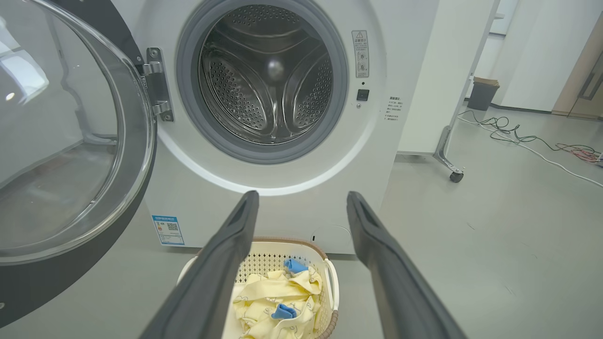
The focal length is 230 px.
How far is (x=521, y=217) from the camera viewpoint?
91.0 cm

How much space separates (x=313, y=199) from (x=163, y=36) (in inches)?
17.56

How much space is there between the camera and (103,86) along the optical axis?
12.20 inches

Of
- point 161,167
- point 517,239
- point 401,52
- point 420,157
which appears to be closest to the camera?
point 401,52

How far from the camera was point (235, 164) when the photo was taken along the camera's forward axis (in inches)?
21.28

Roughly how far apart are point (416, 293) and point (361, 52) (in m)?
0.443

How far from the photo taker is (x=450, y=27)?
0.963m

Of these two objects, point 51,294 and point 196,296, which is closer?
point 196,296

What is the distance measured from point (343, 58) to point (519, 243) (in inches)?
35.97

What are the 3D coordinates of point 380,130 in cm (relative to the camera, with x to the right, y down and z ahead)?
(17.0, -7.3, 48.0)

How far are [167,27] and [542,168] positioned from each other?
1.945 meters

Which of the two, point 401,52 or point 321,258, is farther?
point 321,258

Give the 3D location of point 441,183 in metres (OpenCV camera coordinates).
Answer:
(0.691, 0.090, 1.118)

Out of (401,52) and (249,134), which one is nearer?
(401,52)

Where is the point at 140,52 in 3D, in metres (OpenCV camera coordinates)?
(-0.283, -0.204, 0.408)

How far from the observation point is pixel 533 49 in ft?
7.955

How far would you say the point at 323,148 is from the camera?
0.521 meters

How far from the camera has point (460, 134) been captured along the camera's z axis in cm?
178.5

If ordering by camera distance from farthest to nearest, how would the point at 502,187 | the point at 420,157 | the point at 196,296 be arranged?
the point at 420,157 > the point at 502,187 > the point at 196,296

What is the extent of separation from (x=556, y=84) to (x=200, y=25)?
158.25 inches

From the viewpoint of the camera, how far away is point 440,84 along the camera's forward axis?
108.5cm

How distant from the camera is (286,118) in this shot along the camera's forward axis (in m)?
0.512

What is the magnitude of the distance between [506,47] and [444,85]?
101.08 inches
